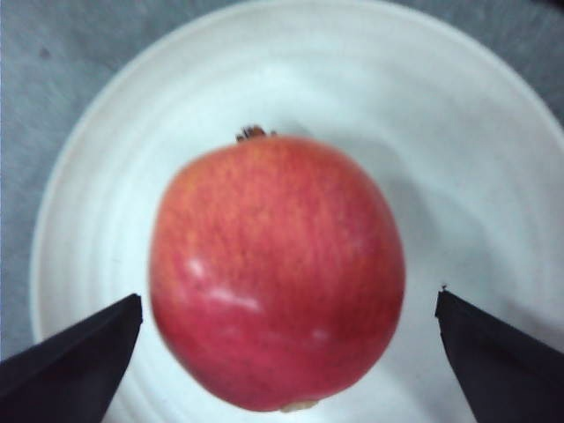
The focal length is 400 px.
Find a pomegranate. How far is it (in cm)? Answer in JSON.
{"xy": [278, 273], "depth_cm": 9.1}
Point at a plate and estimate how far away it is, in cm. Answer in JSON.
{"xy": [493, 159], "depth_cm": 15.2}
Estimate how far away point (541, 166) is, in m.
0.15
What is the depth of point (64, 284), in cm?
16.8
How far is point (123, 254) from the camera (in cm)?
17.6
